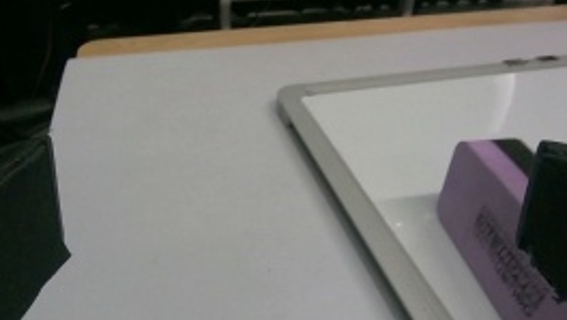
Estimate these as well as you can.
[INFO] the spot at pixel (364, 233) depth value (m): 0.24
[INFO] distance camera to the eraser at pixel (492, 239) (m): 0.21
[INFO] camera range to the spot at pixel (387, 200) (m): 0.27
[INFO] viewer distance to the spot at pixel (467, 228) (m): 0.23
[INFO] the spot at pixel (531, 142) depth from viewpoint (m): 0.32
[INFO] the spot at pixel (273, 76) z-depth (m): 0.40
[INFO] camera-to-spot at pixel (497, 24) distance (m): 0.53
[INFO] distance camera to the spot at pixel (389, 7) (m): 2.02
